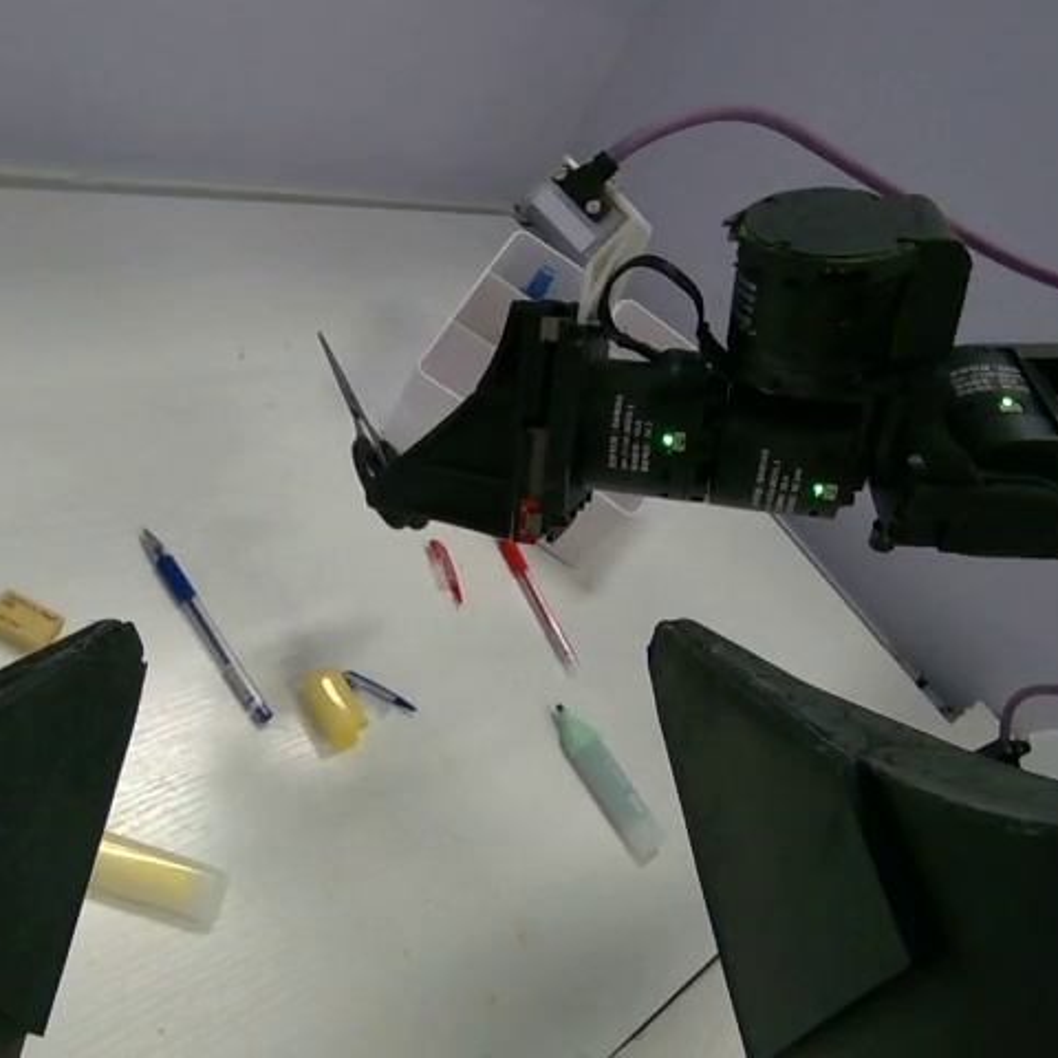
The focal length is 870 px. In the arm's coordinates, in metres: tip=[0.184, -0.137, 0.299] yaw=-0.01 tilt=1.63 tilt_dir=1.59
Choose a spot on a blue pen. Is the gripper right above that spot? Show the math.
Blue pen: at (168, 567)
Spot straight below the gripper: (109, 1030)
Gap right in the picture ≈ -0.023 m (measured in the arm's xy plane; from this camera angle, the point appears right of the landing spot)
Gap up in the picture ≈ 0.230 m
Picture right, in the arm's axes = (cos(yaw), sin(yaw)) = (cos(-0.01), sin(-0.01)) = (1.000, -0.010)
Picture up, in the arm's axes = (-sin(yaw), cos(yaw)) = (0.010, 1.000)
Move = gap right × picture right + gap up × picture up = -0.023 × (1.000, -0.010) + 0.230 × (0.010, 1.000) = (-0.021, 0.230) m
New position = tip + move = (0.184, -0.137) + (-0.021, 0.230) = (0.163, 0.093) m
Distance to move = √((-0.021)² + 0.230²) = 0.231 m
Lined up (within 0.02 m)? 0.231 ≥ 0.02, so no
